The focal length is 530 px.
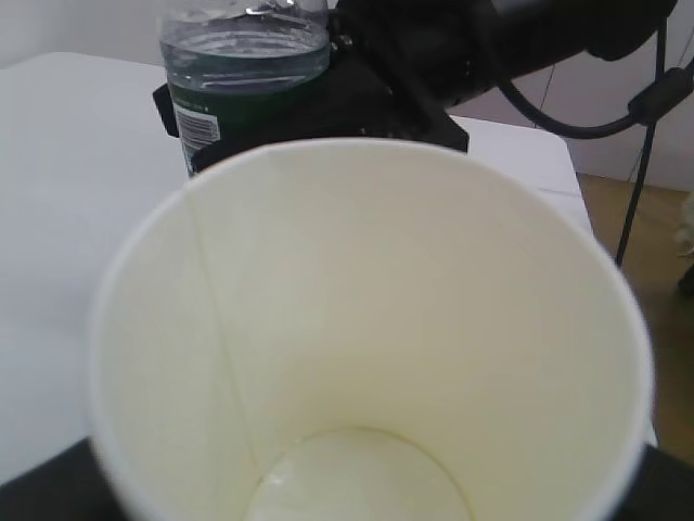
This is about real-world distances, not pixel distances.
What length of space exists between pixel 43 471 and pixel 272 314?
54mm

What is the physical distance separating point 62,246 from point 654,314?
61.84 inches

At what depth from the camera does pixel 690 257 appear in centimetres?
173.8

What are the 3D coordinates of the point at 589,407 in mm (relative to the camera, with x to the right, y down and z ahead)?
(34, 23, 77)

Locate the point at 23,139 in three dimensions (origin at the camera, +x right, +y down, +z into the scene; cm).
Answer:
(-25.6, -8.2, 42.6)

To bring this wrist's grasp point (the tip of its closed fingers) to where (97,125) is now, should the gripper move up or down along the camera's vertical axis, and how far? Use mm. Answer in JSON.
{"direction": "up", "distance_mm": 132}

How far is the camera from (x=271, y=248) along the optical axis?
0.11 meters

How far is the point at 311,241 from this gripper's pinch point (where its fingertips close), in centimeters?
3.5

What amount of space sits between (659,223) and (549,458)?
2.12 metres

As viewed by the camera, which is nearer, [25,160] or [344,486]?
[344,486]

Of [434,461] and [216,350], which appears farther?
[434,461]

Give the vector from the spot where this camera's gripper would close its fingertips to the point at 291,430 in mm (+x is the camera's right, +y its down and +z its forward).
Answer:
(-17, 18, 21)

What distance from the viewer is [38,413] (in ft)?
0.75

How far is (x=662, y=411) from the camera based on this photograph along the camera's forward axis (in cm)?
122.1

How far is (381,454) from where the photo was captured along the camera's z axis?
149 mm

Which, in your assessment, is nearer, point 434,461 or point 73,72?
point 434,461

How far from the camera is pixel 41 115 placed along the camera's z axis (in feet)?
1.52

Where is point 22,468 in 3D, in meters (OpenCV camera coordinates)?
(-0.125, 0.087, 0.207)

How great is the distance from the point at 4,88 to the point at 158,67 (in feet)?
0.50

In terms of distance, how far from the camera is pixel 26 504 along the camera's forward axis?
6.3 centimetres

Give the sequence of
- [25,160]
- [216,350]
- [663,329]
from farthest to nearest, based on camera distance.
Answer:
[663,329] → [25,160] → [216,350]

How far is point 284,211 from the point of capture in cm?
10.6

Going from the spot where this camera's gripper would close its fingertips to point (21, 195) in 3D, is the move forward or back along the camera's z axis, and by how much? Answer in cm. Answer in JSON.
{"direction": "forward", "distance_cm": 24.1}

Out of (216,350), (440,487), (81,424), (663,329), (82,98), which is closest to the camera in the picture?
(216,350)

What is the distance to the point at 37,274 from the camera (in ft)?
0.98

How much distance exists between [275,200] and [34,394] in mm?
195

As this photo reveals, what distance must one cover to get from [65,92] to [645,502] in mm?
567
